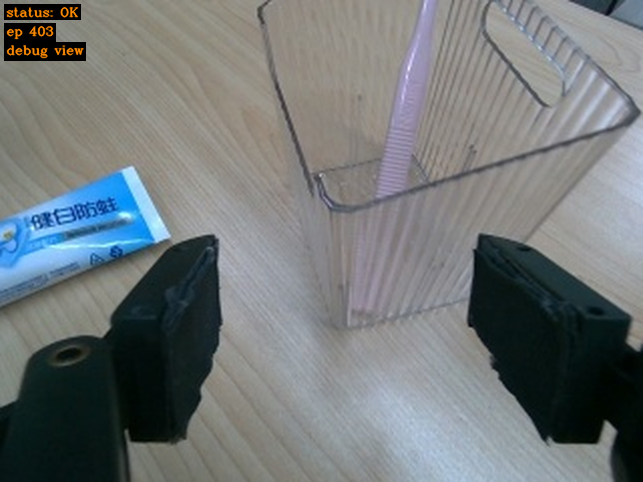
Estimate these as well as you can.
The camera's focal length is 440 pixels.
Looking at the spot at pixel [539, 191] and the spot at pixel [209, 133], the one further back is the spot at pixel [209, 133].
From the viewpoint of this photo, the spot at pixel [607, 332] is 69mm away.
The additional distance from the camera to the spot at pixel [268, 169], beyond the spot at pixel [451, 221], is 128mm.
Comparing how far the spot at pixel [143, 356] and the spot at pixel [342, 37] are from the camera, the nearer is the spot at pixel [143, 356].
